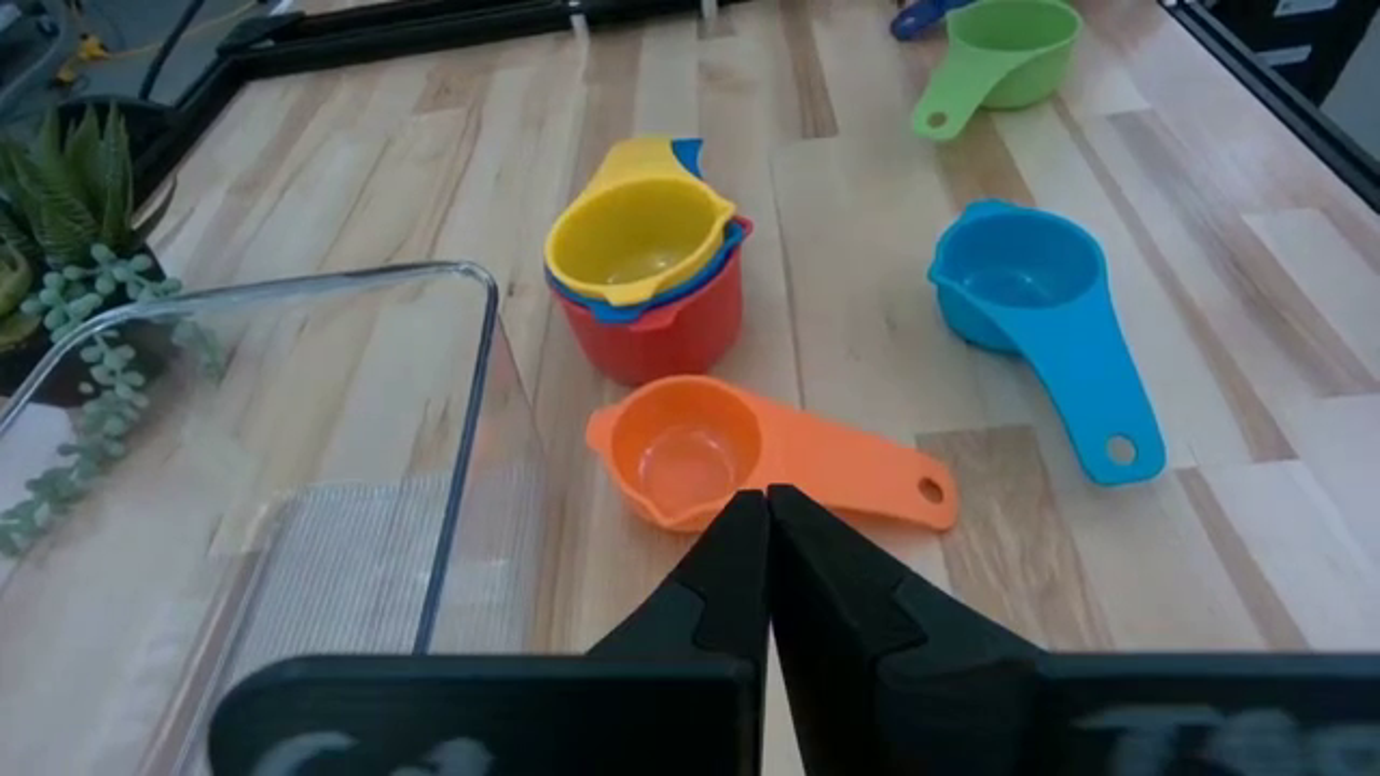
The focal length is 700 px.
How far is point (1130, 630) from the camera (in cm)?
22.0
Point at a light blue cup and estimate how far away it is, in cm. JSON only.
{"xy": [1025, 283], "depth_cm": 31.2}
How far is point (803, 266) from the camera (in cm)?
34.9
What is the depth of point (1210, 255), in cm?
31.5
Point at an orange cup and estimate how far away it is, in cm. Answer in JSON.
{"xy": [691, 458], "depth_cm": 27.9}
